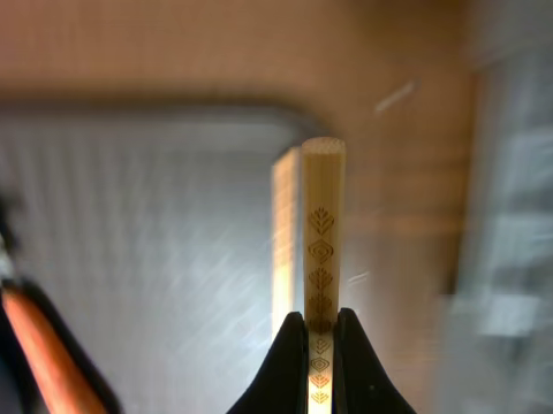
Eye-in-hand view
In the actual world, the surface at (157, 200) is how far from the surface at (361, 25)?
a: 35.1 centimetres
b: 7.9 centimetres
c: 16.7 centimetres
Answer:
c
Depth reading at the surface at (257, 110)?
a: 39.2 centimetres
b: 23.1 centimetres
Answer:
b
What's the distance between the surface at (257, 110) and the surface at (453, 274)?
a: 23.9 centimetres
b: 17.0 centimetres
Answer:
b
